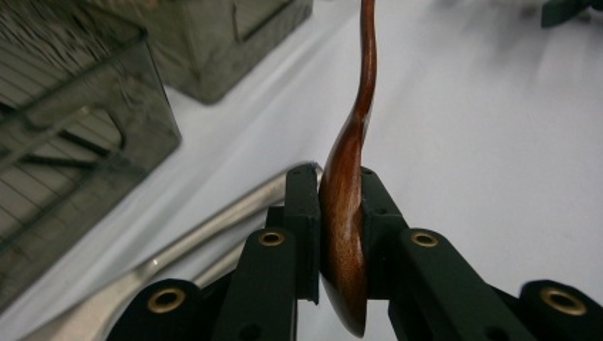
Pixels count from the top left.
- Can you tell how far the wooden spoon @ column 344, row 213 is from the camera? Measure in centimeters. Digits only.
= 8
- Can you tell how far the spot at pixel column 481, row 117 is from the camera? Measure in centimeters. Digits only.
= 23
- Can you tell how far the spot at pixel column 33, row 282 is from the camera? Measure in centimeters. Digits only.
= 15
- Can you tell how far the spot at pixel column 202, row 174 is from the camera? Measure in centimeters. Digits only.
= 19
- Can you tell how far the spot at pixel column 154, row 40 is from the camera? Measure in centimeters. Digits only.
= 19
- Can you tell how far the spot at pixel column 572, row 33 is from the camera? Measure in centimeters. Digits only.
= 30
